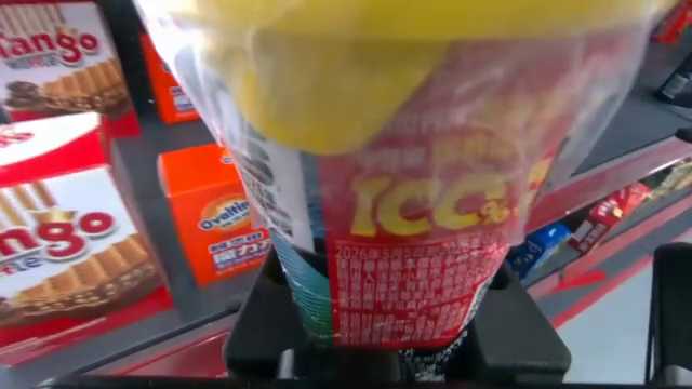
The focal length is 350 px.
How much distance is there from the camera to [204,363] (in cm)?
24.7

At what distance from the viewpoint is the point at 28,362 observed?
0.21m

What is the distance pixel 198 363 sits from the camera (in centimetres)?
24.5

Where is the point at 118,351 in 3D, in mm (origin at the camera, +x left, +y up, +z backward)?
(146, -98, -224)

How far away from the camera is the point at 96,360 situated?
0.22m

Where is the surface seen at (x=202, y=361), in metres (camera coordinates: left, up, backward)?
(0.100, -0.114, -0.246)

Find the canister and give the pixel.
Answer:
(411, 216)

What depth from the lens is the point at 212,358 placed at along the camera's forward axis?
24.9 cm

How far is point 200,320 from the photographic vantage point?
0.811ft

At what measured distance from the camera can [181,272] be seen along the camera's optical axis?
267mm

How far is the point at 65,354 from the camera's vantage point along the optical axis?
0.715ft
